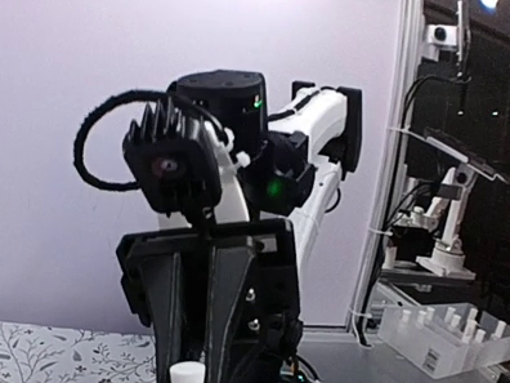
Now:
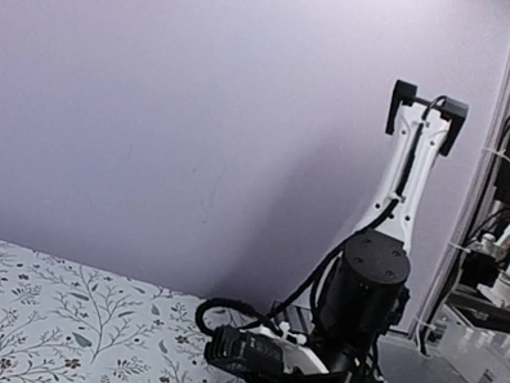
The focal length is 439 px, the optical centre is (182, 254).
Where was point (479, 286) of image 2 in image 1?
[418, 259]
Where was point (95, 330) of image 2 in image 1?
out of view
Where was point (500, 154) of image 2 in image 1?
[405, 130]
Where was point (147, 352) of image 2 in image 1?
out of view
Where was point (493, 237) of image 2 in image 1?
[422, 209]
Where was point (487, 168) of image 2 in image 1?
[394, 147]
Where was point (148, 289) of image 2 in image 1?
[70, 335]
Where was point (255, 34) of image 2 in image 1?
[131, 59]
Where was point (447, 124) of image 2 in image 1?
moved
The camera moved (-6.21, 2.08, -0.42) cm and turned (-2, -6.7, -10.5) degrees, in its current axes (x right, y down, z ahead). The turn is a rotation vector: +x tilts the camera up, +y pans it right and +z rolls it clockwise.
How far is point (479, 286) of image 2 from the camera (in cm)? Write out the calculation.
In image 1: (418, 259)
Lens distortion: too large to triangulate
Depth ~ 116.6 cm
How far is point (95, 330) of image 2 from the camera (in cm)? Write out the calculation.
In image 1: out of view, so can't triangulate
Depth ~ 54.0 cm
